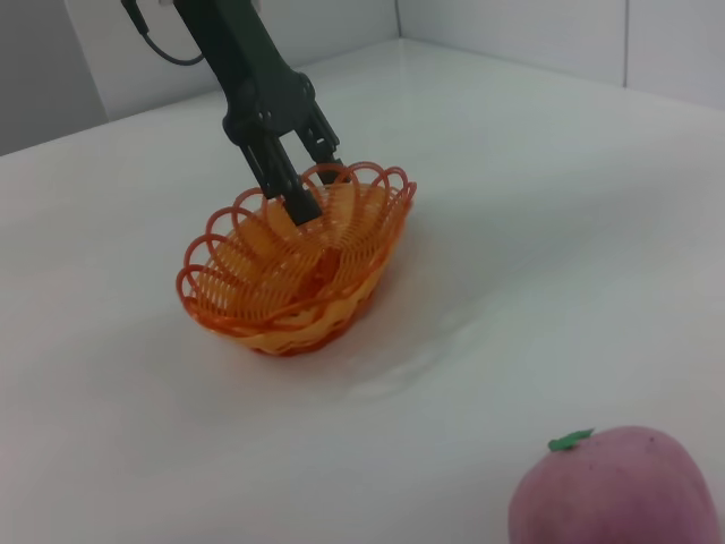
Query: Is the distance from the camera to the peach at <619, 490> greater than the distance to the basket at <297, 262>?
[A] No
[B] Yes
Result: [A]
Query: Is the distance from the camera to point <689, 462> greater than the distance to point <407, 494>?
[A] No
[B] Yes
Result: [A]
Query: Is the distance from the camera to point <255, 24> greater than the distance to point <227, 483>?
[A] Yes
[B] No
Result: [A]
Query: Is the distance from the camera to point <23, 111> greater than the distance to point <402, 456>?
[A] No
[B] Yes
Result: [B]
